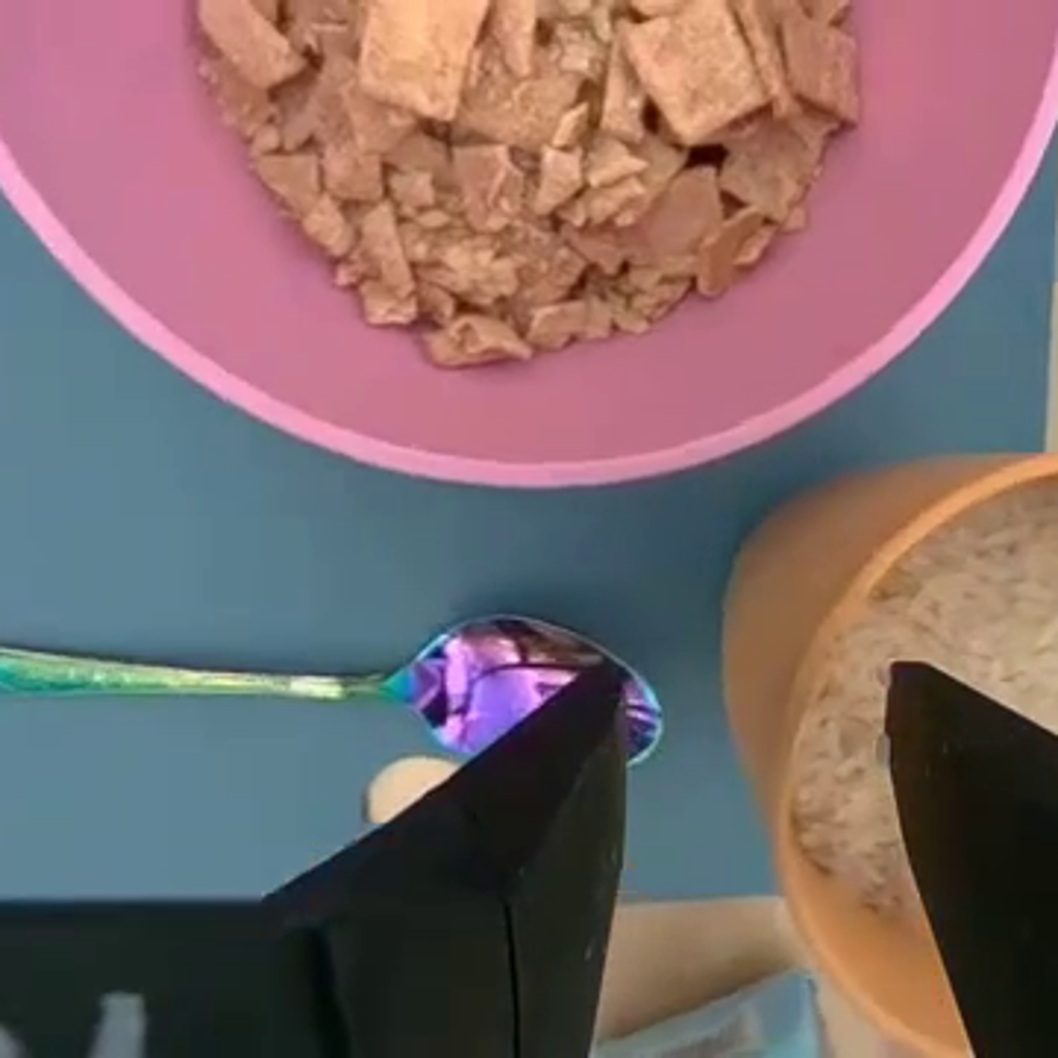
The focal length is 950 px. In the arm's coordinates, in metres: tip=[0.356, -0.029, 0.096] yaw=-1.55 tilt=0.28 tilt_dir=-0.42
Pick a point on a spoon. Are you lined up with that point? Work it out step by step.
Spoon: pixel (486, 674)
Where the gripper would land: (668, 573)
Offset right in the picture ≈ -0.038 m
Offset up in the picture ≈ -0.020 m
Picture right, in the arm's axes = (cos(yaw), sin(yaw)) = (cos(-1.55), sin(-1.55)) = (0.021, -1.000)
Picture up, in the arm's axes = (-sin(yaw), cos(yaw)) = (1.000, 0.021)
Move = offset right × picture right + offset up × picture up = -0.038 × (0.021, -1.000) + (-0.020) × (1.000, 0.021) = (-0.021, 0.038) m
Goal = tip + move = (0.356, -0.029) + (-0.021, 0.038) = (0.335, 0.009) m
Length of the move = √((-0.021)² + 0.038²) = 0.043 m
Lined up (within 0.02 m)? 0.043 ≥ 0.02, so no
